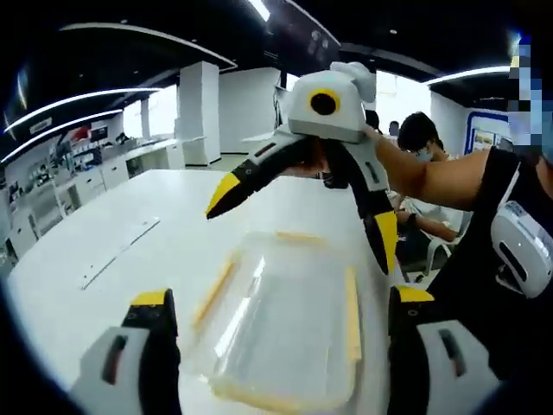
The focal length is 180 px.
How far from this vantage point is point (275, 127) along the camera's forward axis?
818 millimetres

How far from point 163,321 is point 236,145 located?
509.3 cm

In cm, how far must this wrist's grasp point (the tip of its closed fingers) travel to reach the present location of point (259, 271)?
17.1

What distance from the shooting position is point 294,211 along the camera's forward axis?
1.527 ft

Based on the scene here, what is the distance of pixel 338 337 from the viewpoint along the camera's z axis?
17.4 cm

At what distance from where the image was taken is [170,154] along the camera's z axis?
2.423 m

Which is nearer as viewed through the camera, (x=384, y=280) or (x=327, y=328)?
(x=327, y=328)

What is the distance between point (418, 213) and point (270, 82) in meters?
4.569

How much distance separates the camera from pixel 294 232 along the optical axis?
385 mm

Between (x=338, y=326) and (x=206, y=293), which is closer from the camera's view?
(x=338, y=326)

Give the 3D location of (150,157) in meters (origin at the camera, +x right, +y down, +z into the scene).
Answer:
(-2.195, -0.824, 2.422)

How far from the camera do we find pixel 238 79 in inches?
154.30

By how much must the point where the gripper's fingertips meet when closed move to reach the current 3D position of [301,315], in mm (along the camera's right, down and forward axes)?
(29, 92, 85)

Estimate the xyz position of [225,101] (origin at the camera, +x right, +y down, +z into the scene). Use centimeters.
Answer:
(-149.5, -285.4, 420.8)

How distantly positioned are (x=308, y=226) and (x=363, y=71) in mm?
330

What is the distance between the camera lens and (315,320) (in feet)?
0.659

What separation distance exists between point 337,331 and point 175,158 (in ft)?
10.237

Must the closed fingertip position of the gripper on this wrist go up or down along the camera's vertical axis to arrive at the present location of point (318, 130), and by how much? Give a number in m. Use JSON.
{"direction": "up", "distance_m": 0.124}

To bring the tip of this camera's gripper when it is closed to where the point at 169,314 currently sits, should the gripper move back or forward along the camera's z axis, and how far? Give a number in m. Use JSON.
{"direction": "back", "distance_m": 0.052}

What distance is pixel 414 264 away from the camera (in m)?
0.683

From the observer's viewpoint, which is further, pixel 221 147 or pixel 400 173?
pixel 221 147

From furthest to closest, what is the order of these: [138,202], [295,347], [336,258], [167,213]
[138,202] > [167,213] > [336,258] > [295,347]

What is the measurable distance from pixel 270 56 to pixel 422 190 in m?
0.697

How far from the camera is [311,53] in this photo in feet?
2.164

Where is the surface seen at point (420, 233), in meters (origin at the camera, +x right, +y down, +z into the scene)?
(0.709, 0.134, 0.721)

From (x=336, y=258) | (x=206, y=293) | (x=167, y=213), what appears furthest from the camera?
(x=167, y=213)

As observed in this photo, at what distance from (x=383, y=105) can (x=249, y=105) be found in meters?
3.567
